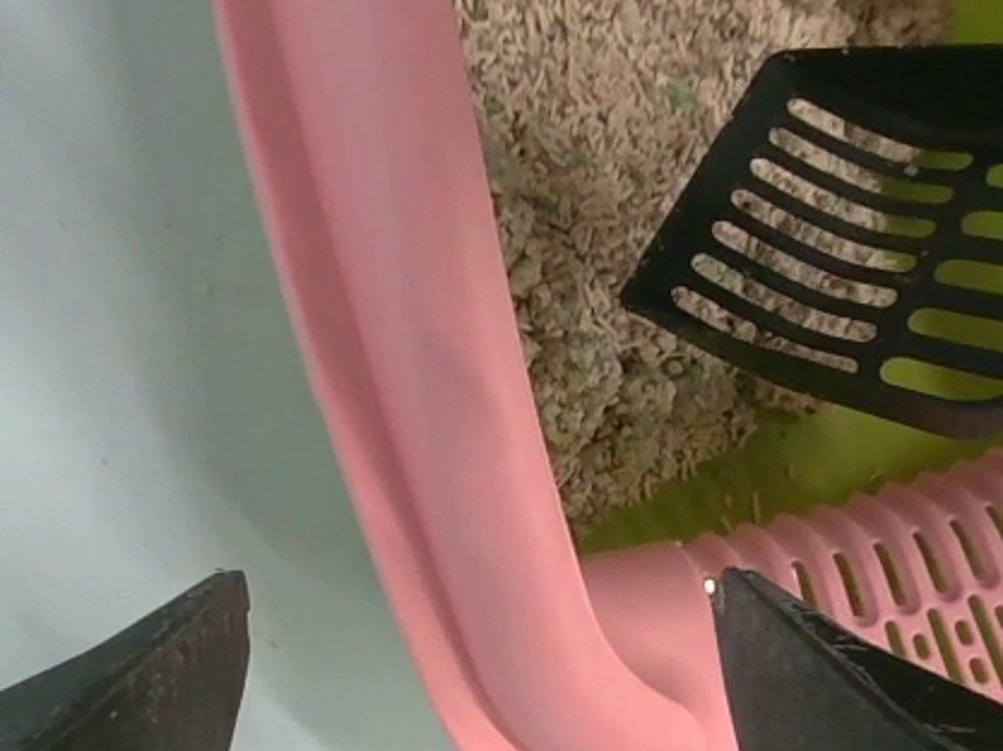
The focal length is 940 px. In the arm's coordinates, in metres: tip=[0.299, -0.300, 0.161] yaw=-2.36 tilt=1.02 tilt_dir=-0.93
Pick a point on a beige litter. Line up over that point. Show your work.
Beige litter: at (624, 1)
Going straight down, the gripper lands at: (426, 572)
Error right in the image ~ 0.069 m
Error up in the image ~ 0.176 m
Image right, in the arm's axes = (cos(yaw), sin(yaw)) = (cos(-2.36), sin(-2.36)) = (-0.710, -0.704)
Image up, in the arm's axes = (-sin(yaw), cos(yaw)) = (0.704, -0.710)
Move = error right * image right + error up * image up = 0.069 * (-0.710, -0.704) + 0.176 * (0.704, -0.710) = (0.075, -0.174) m
New position = tip + move = (0.299, -0.300) + (0.075, -0.174) = (0.374, -0.474) m
Length of the move = sqrt(0.075**2 + (-0.174)**2) = 0.189 m
Lined up before moving (within 0.02 m)? 0.189 >= 0.02, so no
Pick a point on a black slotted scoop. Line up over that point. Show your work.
Black slotted scoop: at (871, 246)
Going straight down, the gripper lands at: (426, 572)
Error right in the image ~ 0.126 m
Error up in the image ~ 0.087 m
Image right, in the arm's axes = (cos(yaw), sin(yaw)) = (cos(-2.36), sin(-2.36)) = (-0.710, -0.704)
Image up, in the arm's axes = (-sin(yaw), cos(yaw)) = (0.704, -0.710)
Move = error right * image right + error up * image up = 0.126 * (-0.710, -0.704) + 0.087 * (0.704, -0.710) = (-0.028, -0.150) m
New position = tip + move = (0.299, -0.300) + (-0.028, -0.150) = (0.271, -0.450) m
Length of the move = sqrt((-0.028)**2 + (-0.150)**2) = 0.153 m
Lined up before moving (within 0.02 m)? 0.153 >= 0.02, so no
